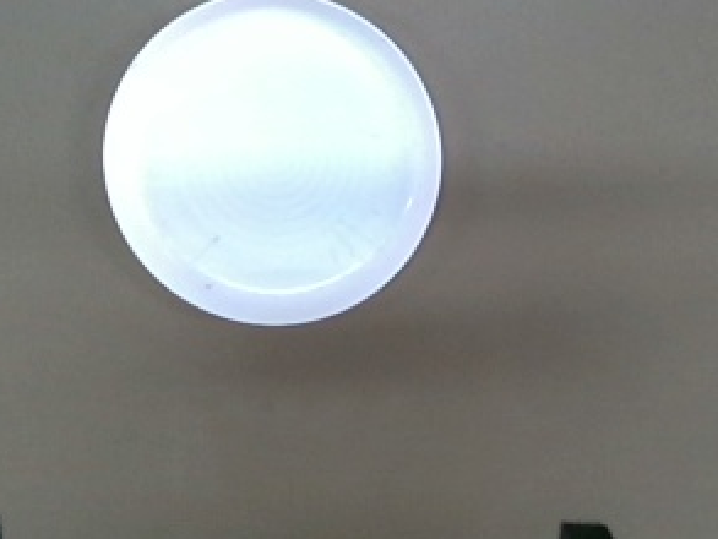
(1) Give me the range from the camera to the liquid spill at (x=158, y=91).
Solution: I don't see any liquid spill in this image.
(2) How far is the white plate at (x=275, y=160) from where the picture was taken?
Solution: 52.0 cm
